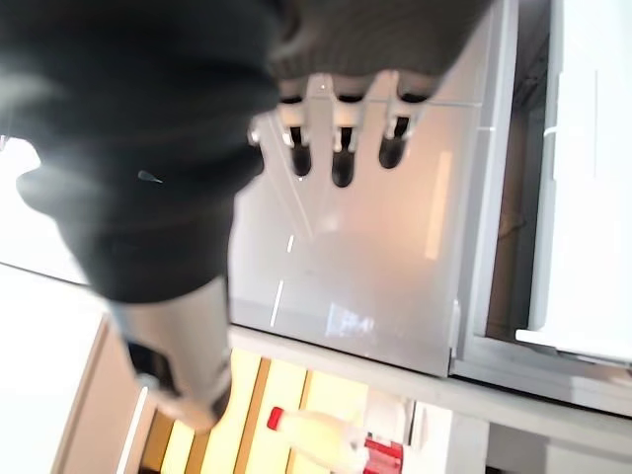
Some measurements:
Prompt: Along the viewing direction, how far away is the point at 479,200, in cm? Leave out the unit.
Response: 53.5

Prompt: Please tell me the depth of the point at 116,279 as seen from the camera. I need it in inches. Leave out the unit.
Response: 2.5

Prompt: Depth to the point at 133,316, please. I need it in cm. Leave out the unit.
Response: 7.1

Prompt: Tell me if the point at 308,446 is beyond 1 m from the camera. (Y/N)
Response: N

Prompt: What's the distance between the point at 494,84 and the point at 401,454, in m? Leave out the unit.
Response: 0.655

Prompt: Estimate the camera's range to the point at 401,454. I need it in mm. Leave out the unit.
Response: 446

